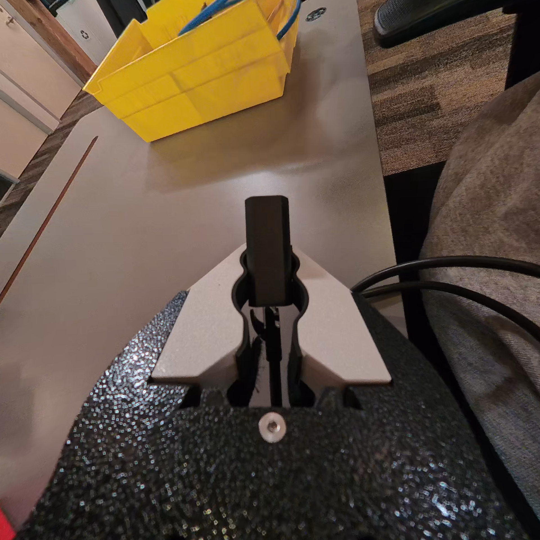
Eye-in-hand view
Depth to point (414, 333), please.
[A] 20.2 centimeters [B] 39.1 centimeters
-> A
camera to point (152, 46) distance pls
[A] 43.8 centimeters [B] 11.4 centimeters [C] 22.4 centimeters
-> A
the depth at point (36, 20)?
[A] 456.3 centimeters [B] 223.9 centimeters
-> B
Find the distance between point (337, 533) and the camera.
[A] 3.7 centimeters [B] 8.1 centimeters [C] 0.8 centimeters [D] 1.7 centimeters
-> A
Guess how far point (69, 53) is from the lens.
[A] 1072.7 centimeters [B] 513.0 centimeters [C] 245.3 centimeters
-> C
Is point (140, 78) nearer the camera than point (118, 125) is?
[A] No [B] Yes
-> B
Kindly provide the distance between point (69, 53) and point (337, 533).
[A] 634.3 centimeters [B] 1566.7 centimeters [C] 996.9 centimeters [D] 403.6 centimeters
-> D
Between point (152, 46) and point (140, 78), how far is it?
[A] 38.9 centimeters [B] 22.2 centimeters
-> B
